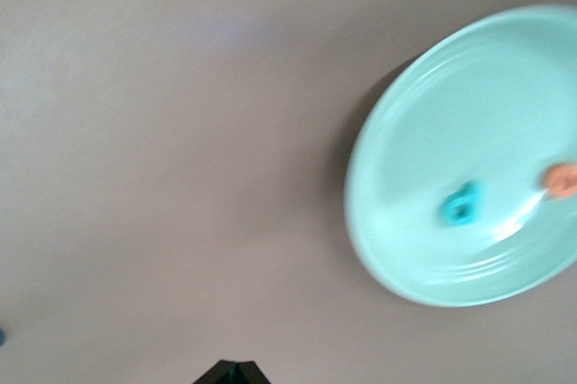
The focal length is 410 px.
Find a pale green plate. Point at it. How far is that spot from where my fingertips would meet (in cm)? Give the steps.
Where the fingertips would meet: at (239, 381), depth ≈ 16.4 cm
Pale green plate: at (500, 104), depth ≈ 26.7 cm
Forward = object depth - fingertip depth = 26.7 - 16.4 = 10.3 cm
Right of the fingertips ≈ 16.4 cm
Down from the fingertips ≈ -14.4 cm
Distance = sqrt(forward^2 + right^2 + down^2) = sqrt(10.3^2 + 16.4^2 + (-14.4)^2) = 24.1 cm
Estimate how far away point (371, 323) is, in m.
0.34
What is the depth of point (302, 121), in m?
0.27
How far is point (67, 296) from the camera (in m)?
0.31
